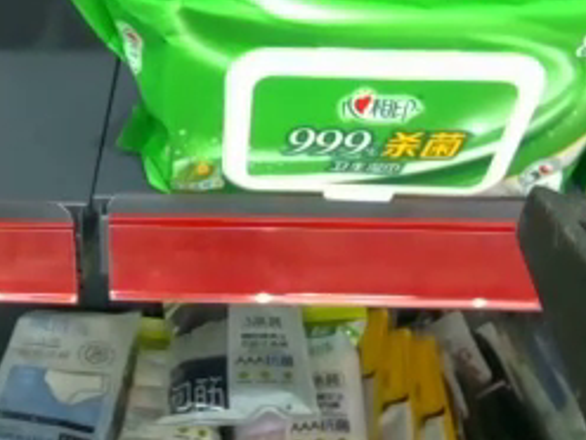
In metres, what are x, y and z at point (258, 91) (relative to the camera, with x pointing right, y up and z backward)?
(-0.014, 0.047, -0.292)

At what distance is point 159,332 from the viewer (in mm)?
756

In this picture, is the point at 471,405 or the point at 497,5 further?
the point at 471,405

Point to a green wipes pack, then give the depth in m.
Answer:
[386,53], 0.287 m

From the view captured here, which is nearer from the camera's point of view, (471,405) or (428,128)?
(428,128)

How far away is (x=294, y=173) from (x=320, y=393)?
0.38 m

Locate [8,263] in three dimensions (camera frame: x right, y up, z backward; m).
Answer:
(-0.131, -0.021, -0.342)

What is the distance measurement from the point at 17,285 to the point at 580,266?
0.925 feet

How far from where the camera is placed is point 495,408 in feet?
2.30

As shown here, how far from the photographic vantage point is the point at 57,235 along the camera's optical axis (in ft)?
1.12

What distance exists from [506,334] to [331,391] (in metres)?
0.19

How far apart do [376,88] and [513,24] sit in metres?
0.05

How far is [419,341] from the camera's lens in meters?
0.74

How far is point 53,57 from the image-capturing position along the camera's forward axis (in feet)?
1.44

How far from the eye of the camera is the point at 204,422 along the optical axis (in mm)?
651

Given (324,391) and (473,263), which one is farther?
(324,391)

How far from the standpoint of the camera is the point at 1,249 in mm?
340

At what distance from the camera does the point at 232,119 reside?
0.994ft
